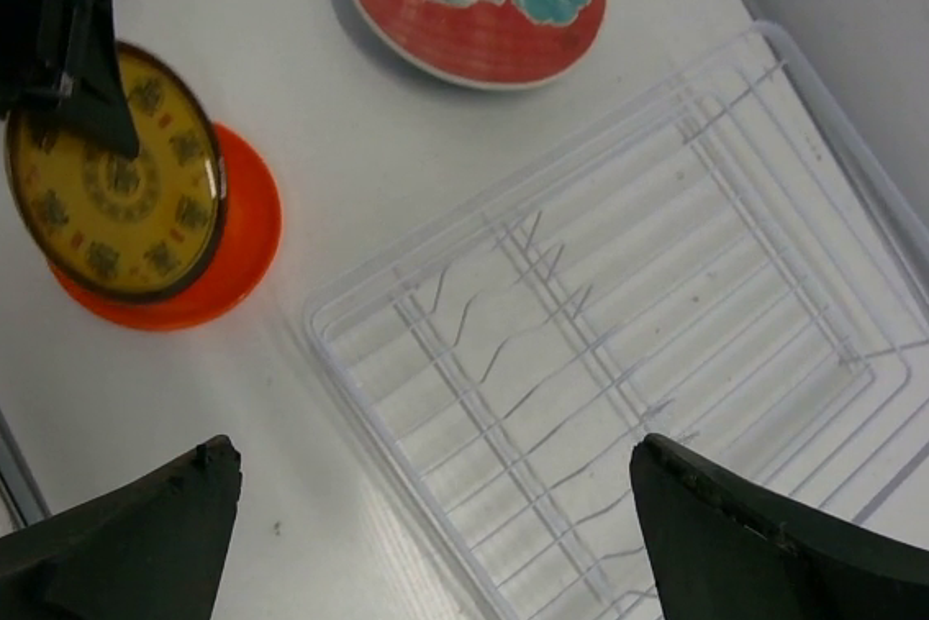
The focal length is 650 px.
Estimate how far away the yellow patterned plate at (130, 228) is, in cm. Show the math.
Actual span ~ 12.2 cm
Edge pixels: (36, 241), (210, 128)
Apparent span = sqrt((210 - 36)**2 + (241 - 128)**2) = 207 px
Distance = focal length * actual span / apparent span = 650 * 12.2 / 207 = 38.3 cm
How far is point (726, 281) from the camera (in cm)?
54.2
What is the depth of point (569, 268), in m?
0.51
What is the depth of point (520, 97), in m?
0.53
